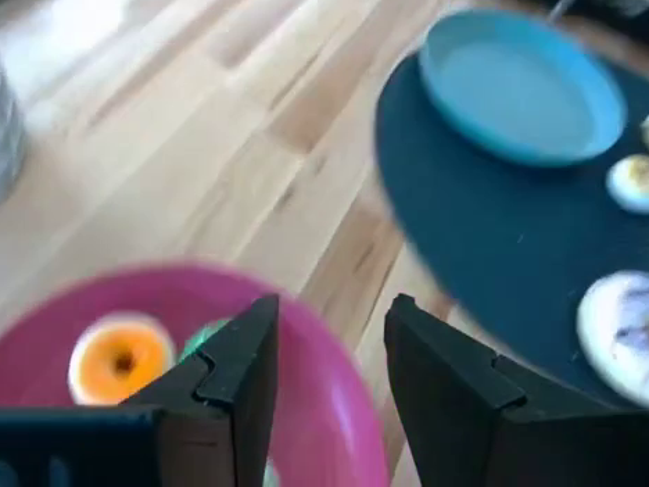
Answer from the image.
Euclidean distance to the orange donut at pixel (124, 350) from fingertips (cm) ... 15.5
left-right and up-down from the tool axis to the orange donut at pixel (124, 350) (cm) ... left: 9.8, down: 7.2
